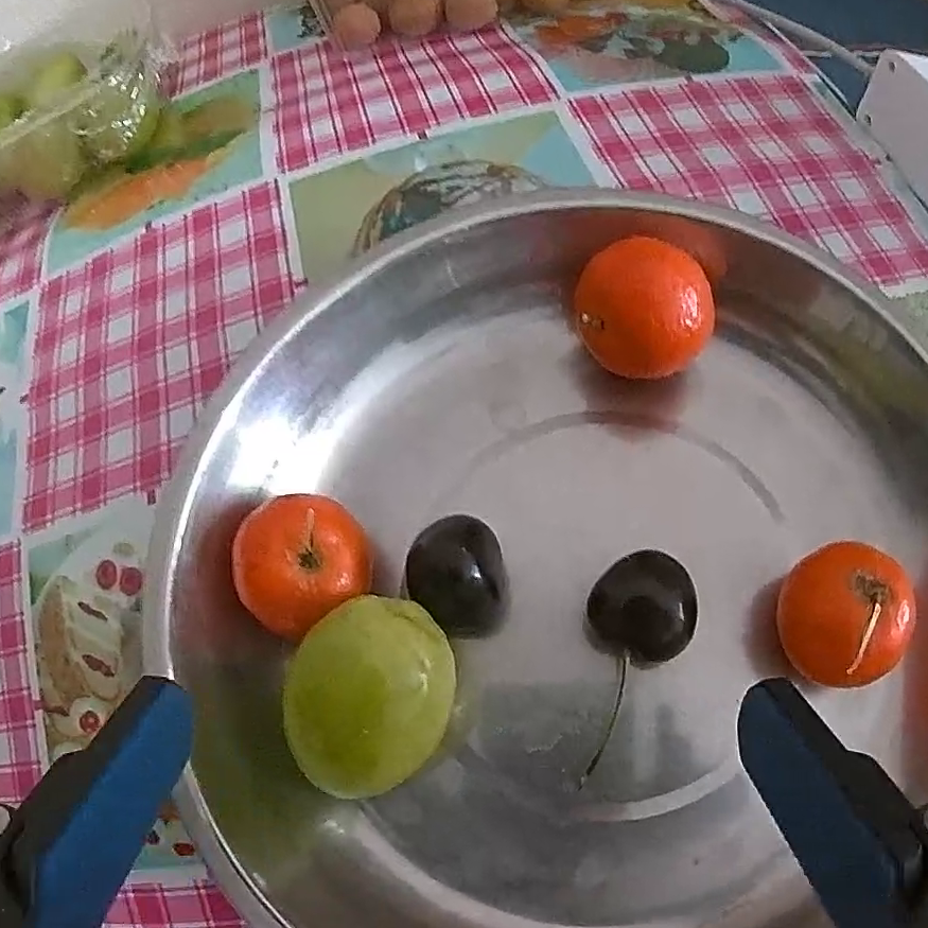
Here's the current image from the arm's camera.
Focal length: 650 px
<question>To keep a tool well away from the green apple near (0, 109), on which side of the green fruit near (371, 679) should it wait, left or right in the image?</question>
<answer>Right.</answer>
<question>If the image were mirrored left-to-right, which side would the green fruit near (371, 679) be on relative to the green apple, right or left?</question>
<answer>Left.</answer>
